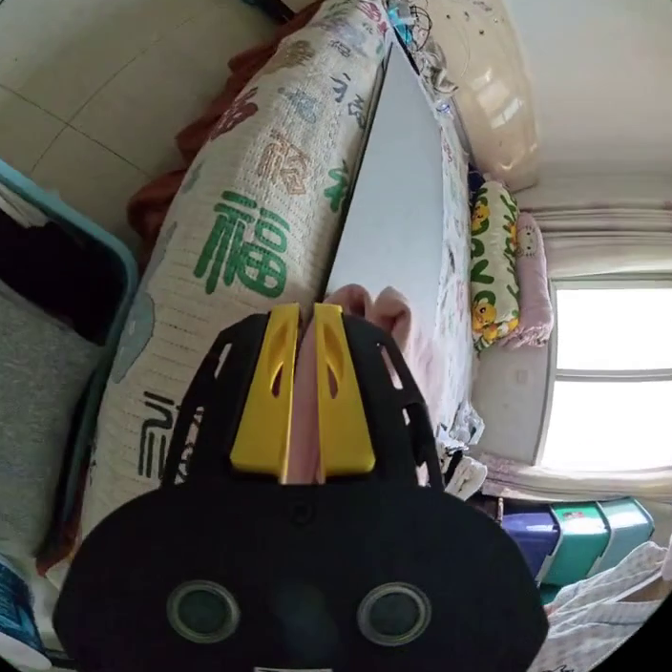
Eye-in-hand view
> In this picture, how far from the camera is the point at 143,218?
39.0 centimetres
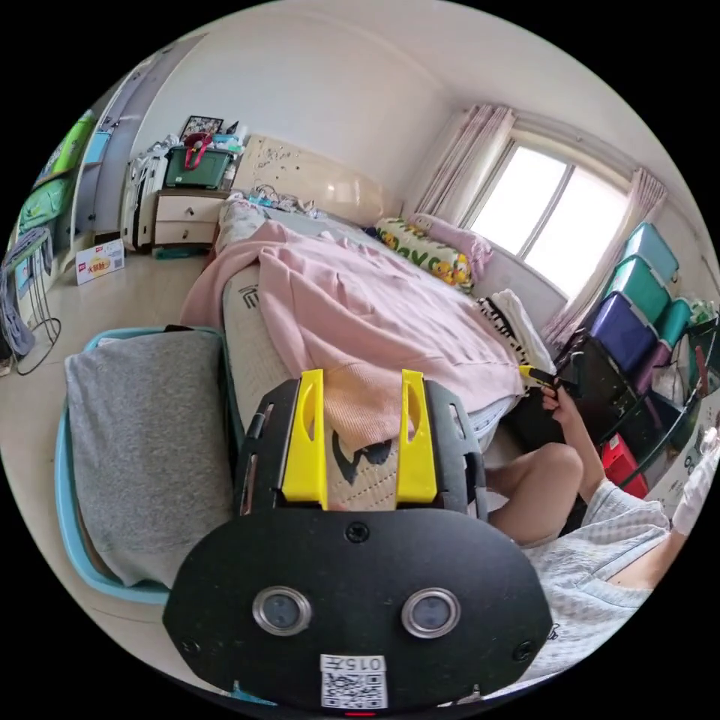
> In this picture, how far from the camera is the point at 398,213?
259.1 centimetres
